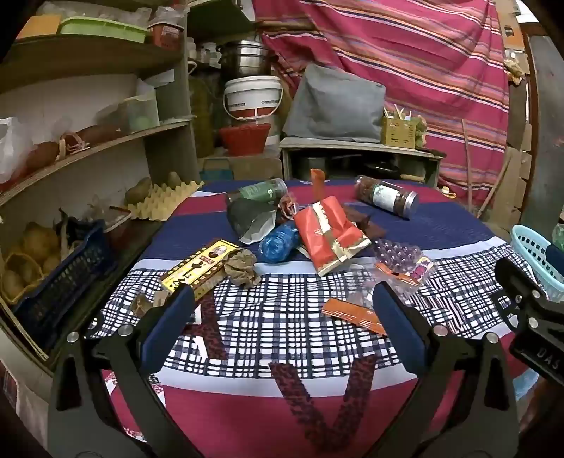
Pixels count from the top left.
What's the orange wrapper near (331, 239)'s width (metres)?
0.069 metres
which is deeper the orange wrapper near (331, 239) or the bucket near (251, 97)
the bucket
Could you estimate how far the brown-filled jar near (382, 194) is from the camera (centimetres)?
41.0 centimetres
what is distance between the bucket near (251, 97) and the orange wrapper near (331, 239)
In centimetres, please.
91.0 centimetres
